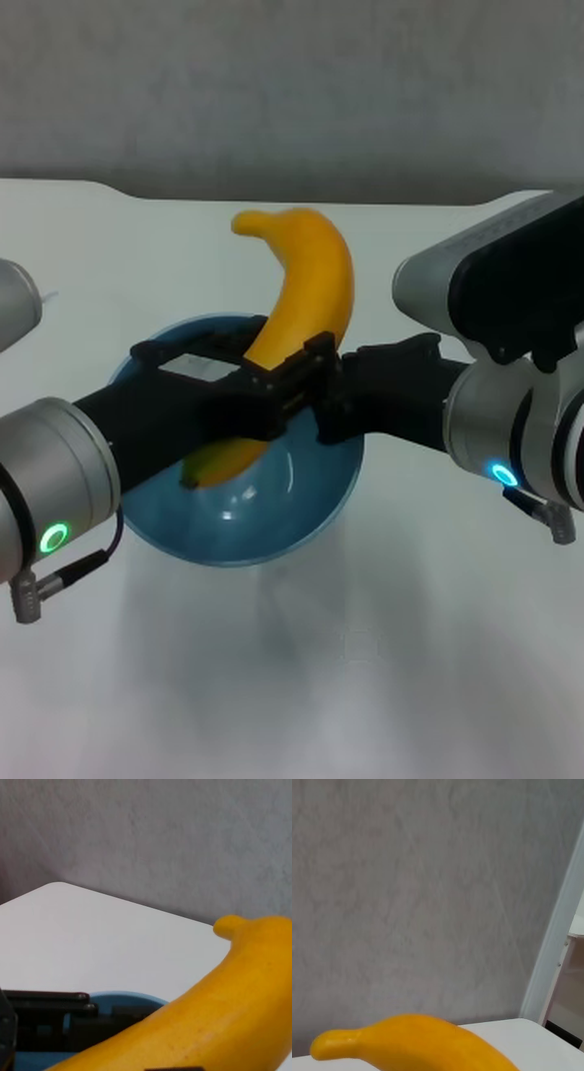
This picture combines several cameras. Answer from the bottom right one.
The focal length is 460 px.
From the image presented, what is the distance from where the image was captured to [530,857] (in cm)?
72.7

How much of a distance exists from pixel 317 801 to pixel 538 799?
13.79 inches

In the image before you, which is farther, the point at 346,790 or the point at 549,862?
the point at 549,862

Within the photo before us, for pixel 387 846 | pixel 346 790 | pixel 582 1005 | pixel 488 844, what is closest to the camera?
pixel 346 790

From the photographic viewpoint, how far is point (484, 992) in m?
0.79

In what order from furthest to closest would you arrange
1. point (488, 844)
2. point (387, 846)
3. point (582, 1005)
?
point (582, 1005) > point (488, 844) > point (387, 846)

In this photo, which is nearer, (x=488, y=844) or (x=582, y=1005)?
(x=488, y=844)

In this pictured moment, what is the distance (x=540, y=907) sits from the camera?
794 mm

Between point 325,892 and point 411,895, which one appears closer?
point 325,892

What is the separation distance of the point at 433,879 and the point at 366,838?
12.5 cm

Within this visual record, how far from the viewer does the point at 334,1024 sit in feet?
2.02

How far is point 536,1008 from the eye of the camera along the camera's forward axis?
2.924ft

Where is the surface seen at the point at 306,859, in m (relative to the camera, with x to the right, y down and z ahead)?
(-0.142, -0.071, 0.491)

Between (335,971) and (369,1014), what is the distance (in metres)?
0.11

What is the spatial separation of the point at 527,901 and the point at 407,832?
28.5cm

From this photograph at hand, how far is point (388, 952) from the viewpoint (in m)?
0.62

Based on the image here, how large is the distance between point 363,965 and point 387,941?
4.7 cm

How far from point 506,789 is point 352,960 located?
1.028ft

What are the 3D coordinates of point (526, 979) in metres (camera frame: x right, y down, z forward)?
(0.163, 0.101, 0.854)

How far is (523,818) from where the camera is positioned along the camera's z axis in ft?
2.24

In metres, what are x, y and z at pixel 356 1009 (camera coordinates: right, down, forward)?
(-0.114, 0.118, 0.632)

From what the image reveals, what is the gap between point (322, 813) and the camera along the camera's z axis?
0.48 metres

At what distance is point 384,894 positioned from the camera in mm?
580
